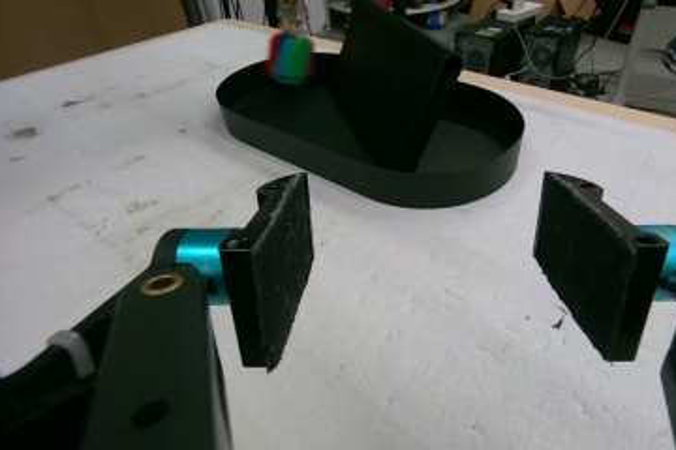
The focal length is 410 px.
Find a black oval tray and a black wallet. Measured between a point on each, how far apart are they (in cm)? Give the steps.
Black oval tray: at (282, 117), depth ≈ 40.0 cm
Black wallet: at (397, 74), depth ≈ 31.0 cm
Offset across the image ≈ 11.2 cm
Depth offset = 40.0 - 31.0 = 9.0 cm
Total distance = √(offset across the image² + depth offset²) = √(11.2² + 9.0²) = 14.4 cm
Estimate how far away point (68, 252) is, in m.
0.263
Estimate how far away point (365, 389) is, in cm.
18.6
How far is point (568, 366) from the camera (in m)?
0.190
